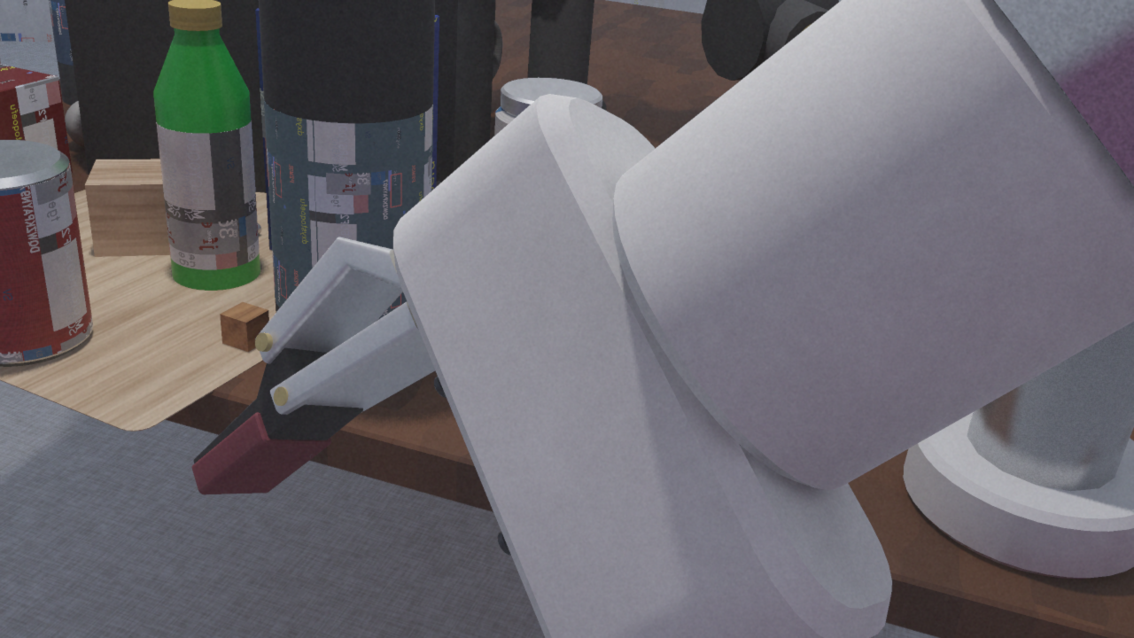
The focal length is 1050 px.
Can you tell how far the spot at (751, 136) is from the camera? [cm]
16
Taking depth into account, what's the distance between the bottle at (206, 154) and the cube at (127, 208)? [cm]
10
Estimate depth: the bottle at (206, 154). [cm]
65
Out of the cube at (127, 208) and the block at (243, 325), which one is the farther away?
cube
